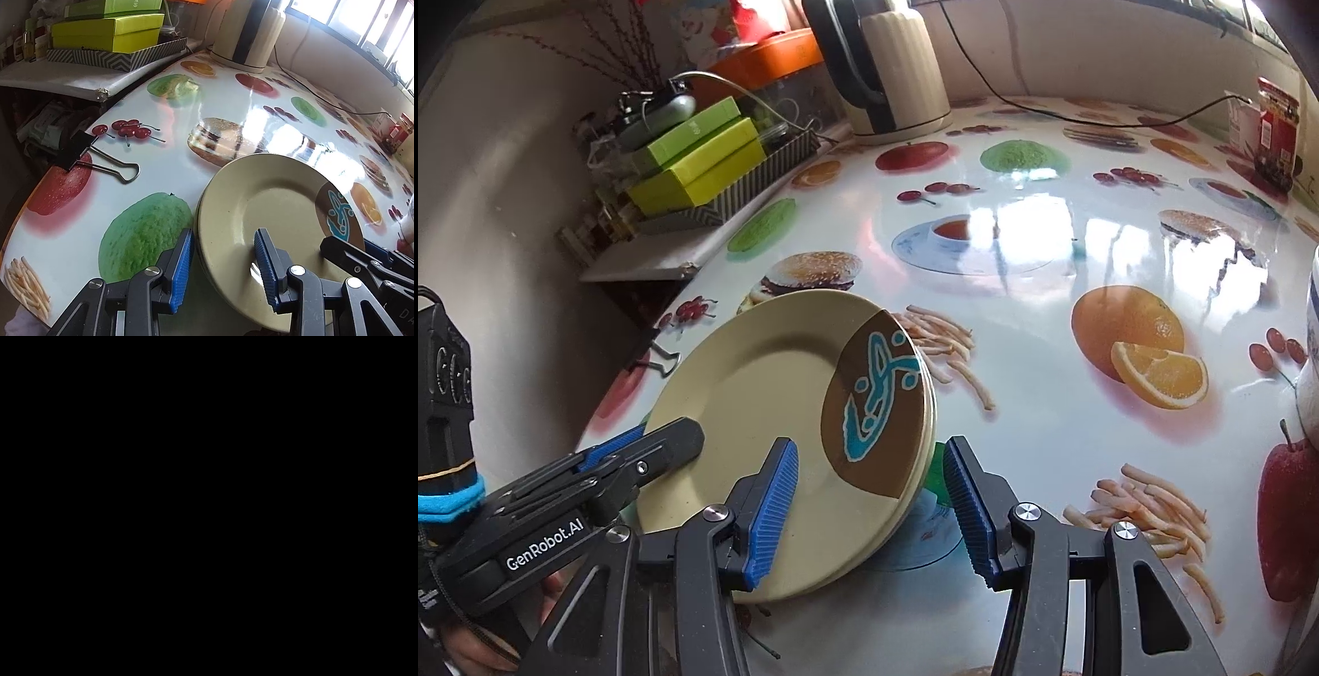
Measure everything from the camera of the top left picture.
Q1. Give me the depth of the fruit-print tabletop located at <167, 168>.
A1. 177 millimeters

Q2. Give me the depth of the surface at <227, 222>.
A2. 123 millimeters

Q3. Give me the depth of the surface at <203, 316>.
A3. 100 millimeters

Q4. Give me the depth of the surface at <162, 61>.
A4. 382 millimeters

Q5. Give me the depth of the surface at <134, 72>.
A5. 303 millimeters

